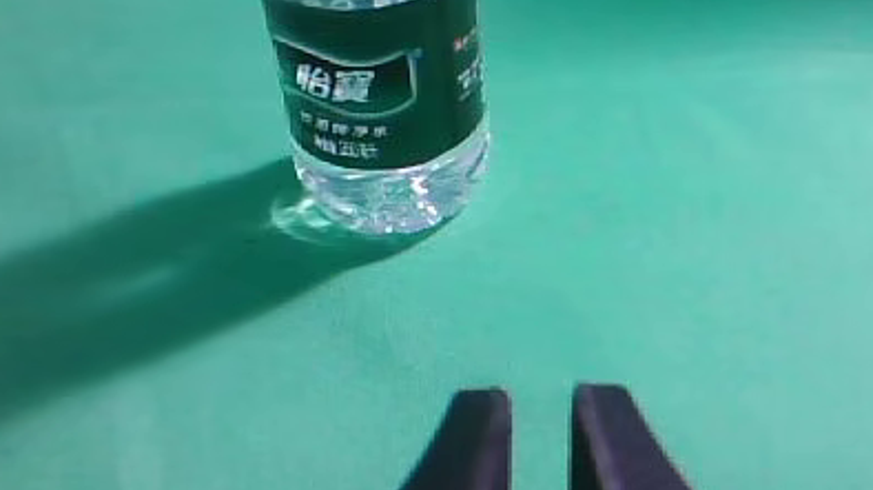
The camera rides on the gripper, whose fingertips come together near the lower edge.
For the fingers to line up with the dark green label at column 366, row 21, the hand should shift 4.4 cm left.
From the viewpoint of this photo, the dark green label at column 366, row 21 is 27.7 cm away.
In this camera frame, the fingers aim at the dark green label at column 366, row 21 once they move up.
